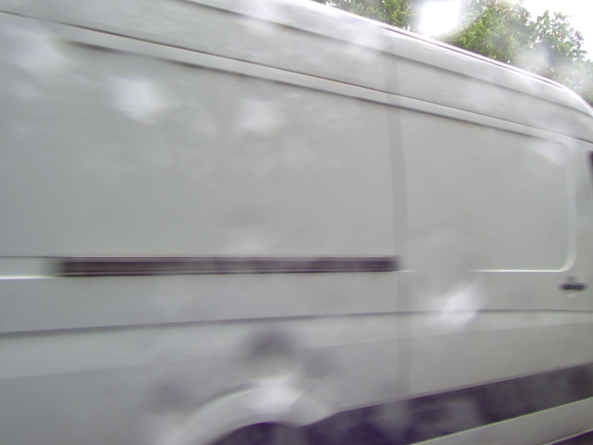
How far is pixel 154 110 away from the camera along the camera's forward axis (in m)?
1.86

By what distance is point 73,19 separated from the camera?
1.73 metres

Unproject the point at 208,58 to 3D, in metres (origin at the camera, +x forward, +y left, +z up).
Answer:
(1.97, 0.34, 0.61)

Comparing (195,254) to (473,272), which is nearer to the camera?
(195,254)

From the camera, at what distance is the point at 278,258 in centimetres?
198

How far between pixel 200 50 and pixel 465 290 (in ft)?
5.44

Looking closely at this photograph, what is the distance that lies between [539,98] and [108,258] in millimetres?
2588

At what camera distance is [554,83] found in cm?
298

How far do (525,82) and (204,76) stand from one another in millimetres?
1989

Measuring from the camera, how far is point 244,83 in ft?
6.59

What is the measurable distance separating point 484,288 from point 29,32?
7.32ft

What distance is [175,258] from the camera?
1.81 metres

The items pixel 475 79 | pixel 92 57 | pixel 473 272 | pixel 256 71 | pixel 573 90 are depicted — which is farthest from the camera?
pixel 573 90

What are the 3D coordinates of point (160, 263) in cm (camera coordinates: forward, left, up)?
(179, 48, -14)

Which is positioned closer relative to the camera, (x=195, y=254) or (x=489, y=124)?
(x=195, y=254)

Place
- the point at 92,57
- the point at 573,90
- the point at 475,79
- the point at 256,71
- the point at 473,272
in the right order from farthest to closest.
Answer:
1. the point at 573,90
2. the point at 475,79
3. the point at 473,272
4. the point at 256,71
5. the point at 92,57

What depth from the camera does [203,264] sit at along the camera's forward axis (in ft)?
6.10

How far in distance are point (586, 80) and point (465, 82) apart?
0.88 meters

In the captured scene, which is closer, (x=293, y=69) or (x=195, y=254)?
(x=195, y=254)

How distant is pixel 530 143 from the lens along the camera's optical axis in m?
2.79

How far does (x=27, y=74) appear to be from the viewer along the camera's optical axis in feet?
5.44

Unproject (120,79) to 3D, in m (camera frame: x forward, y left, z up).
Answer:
(1.82, 0.62, 0.49)

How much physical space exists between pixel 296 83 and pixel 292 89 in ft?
0.11
